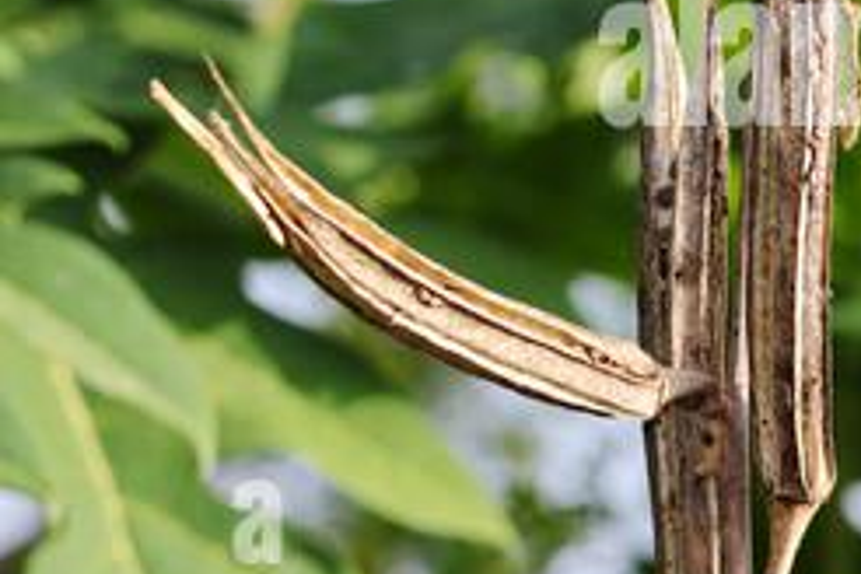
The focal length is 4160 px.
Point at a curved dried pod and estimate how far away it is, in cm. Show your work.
Location: (425, 285)
Opposite edges: (152, 89), (649, 418)
Size in pixels = √((649 - 152)² + (418 - 89)²) = 596 px
True size ≈ 11.5 cm
Depth = focal length · true size / size in pixels = 4160 · 11.5 / 596 = 80.3 cm
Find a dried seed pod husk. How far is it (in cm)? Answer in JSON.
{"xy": [785, 187], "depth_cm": 80.9}
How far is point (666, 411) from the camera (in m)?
0.814
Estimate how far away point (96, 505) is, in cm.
120.7
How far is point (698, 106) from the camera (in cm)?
82.8
